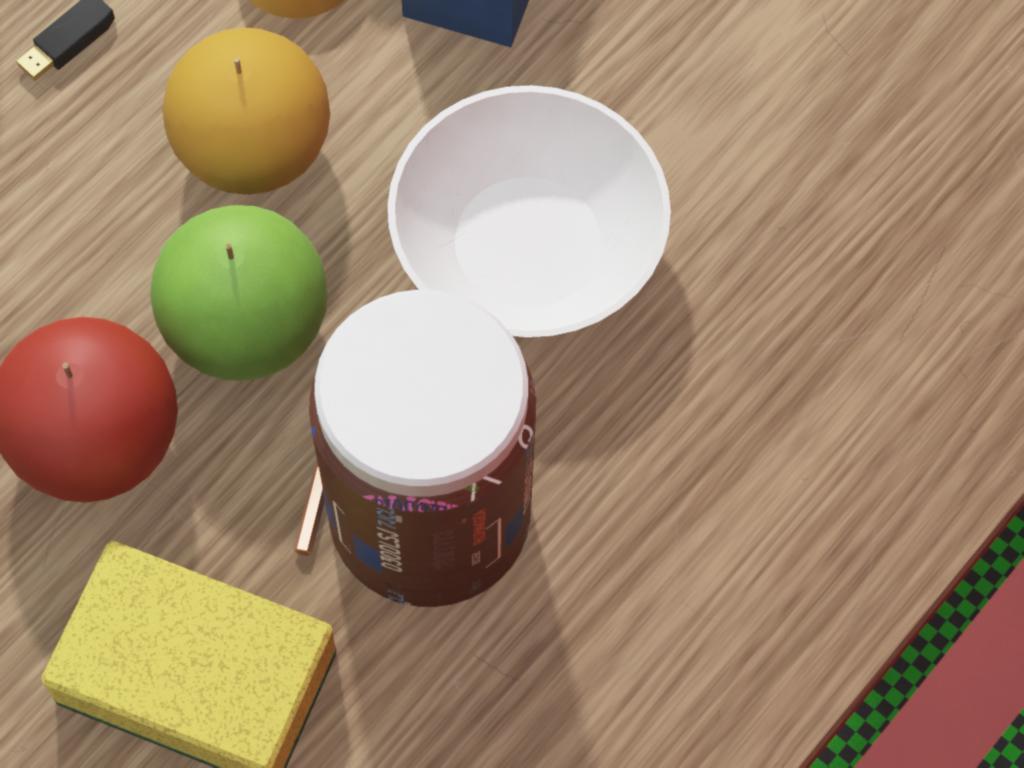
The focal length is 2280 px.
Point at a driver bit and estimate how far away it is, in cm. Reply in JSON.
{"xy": [310, 516], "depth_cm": 96.6}
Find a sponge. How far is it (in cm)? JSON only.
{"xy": [189, 662], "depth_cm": 91.2}
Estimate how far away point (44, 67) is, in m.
1.050
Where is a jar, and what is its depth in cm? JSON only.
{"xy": [425, 446], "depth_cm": 83.3}
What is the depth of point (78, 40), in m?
1.053
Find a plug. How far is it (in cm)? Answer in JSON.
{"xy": [67, 37], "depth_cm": 105.3}
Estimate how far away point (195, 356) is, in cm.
95.6
